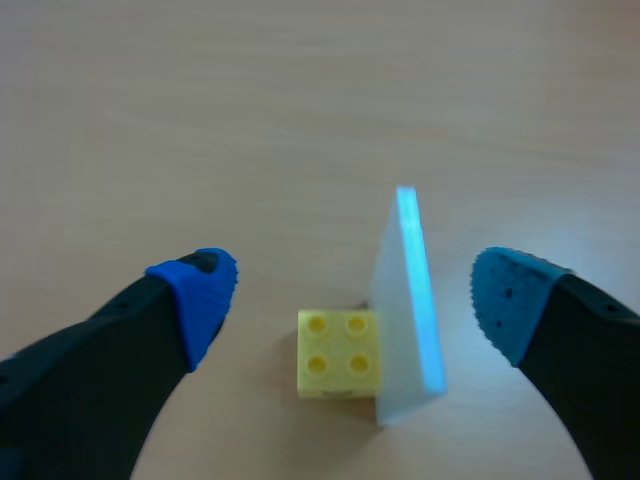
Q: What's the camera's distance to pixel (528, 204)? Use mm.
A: 223 mm
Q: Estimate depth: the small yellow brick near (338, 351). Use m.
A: 0.148 m
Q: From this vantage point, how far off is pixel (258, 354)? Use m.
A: 0.175 m
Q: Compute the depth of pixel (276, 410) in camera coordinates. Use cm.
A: 16.3 cm
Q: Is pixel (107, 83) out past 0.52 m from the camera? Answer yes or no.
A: no
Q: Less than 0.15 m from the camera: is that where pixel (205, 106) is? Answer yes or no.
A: no
